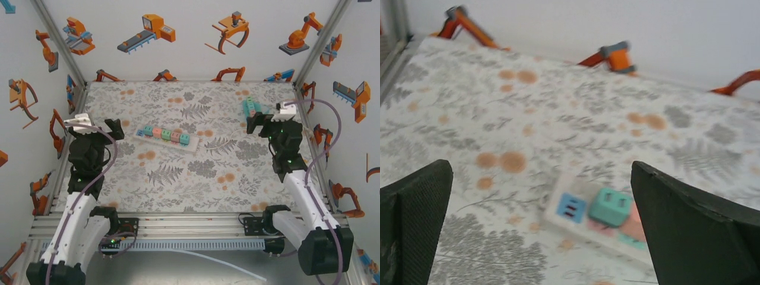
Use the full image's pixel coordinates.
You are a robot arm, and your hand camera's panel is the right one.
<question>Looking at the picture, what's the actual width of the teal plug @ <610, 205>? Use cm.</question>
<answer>4.4 cm.</answer>
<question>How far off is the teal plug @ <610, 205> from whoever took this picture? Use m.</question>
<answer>0.344 m.</answer>
